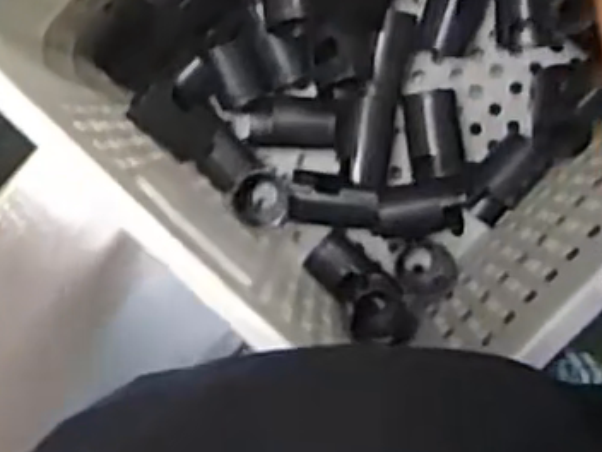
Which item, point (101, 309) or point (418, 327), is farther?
point (101, 309)

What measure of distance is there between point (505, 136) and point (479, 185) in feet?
0.155

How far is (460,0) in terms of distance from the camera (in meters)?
0.762

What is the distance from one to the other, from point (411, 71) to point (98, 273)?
0.997 ft

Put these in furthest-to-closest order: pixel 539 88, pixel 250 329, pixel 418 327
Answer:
pixel 539 88 > pixel 418 327 > pixel 250 329

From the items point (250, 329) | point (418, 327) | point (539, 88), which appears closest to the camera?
point (250, 329)

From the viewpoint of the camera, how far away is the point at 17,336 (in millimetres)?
825

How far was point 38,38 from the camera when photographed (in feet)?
2.022

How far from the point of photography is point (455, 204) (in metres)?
0.770

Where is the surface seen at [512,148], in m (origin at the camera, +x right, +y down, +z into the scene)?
(0.156, -0.059, 0.769)

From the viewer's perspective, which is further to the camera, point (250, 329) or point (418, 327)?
point (418, 327)

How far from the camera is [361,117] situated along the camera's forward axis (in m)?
0.761

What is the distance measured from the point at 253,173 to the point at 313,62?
101 millimetres

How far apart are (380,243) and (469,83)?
0.143 m

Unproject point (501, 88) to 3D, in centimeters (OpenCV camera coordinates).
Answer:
(15.3, -10.7, 79.1)

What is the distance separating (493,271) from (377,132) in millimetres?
148

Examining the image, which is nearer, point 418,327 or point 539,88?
point 418,327

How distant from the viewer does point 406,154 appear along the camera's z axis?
785mm

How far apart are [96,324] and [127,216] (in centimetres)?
30.9

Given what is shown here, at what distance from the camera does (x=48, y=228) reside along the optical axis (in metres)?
0.824

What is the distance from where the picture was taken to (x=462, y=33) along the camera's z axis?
776 mm

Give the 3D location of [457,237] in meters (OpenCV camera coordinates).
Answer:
(0.123, 0.008, 0.817)

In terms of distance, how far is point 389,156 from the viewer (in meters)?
0.778
